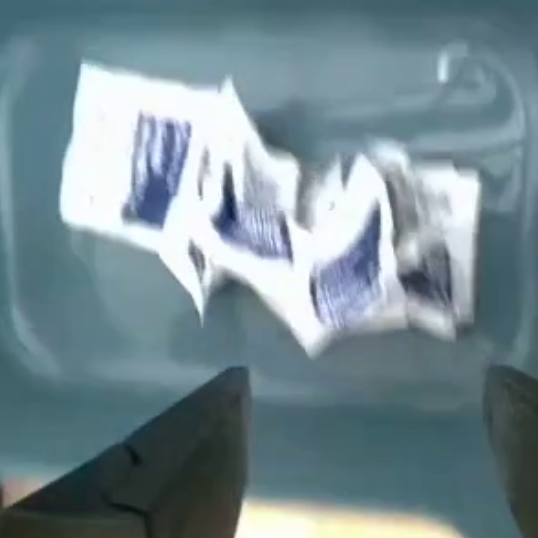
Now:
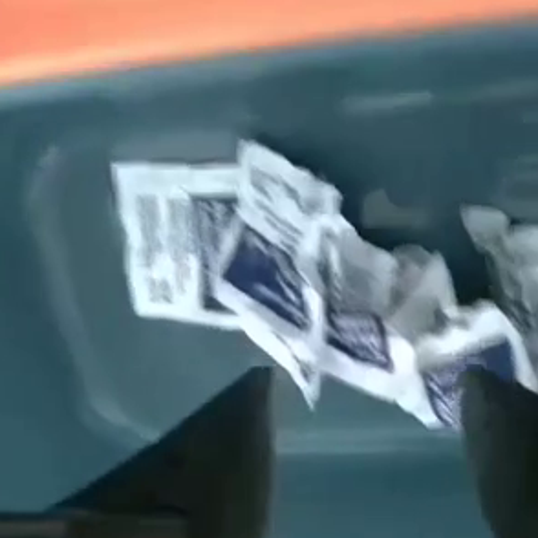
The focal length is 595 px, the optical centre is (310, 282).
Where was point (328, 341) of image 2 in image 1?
[228, 233]
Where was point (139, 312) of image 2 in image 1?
[66, 218]
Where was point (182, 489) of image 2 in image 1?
on the gripper
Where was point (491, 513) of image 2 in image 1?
on the gripper
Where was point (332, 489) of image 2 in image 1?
hidden
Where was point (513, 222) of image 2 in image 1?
[417, 161]
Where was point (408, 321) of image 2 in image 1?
[302, 216]
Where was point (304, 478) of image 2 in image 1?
hidden
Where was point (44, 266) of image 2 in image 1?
out of view
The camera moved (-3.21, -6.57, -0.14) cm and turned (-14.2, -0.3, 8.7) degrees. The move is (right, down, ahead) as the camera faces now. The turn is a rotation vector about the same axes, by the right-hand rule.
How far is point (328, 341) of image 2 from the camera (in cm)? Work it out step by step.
In image 1: (228, 233)
Lens distortion: small
Corrected for the turn = (228, 233) rotated by (14.2, 0.3, -8.7) degrees = (209, 93)
Shift in y = 93 − 341 = -248 px
Pixels from centre = 93 − 282 = -189 px
Depth = (focal length × move down − pixels from centre × move ahead) ÷ shift = (595 × (-6.57) − (-189) × (-0.14)) ÷ (-248) = (-3909.15 − 26.46) ÷ (-248) = -3935.61 ÷ (-248) = 15.9 cm
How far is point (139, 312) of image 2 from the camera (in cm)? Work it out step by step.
In image 1: (66, 218)
Lens distortion: small
Corrected for the turn = (66, 218) rotated by (14.2, 0.3, -8.7) degrees = (38, 103)
Shift in y = 103 − 312 = -209 px
Pixels from centre = 103 − 282 = -179 px
Depth = (focal length × move down − pixels from centre × move ahead) ÷ shift = (595 × (-6.57) − (-179) × (-0.14)) ÷ (-209) = (-3909.15 − 25.06) ÷ (-209) = -3934.21 ÷ (-209) = 18.8 cm
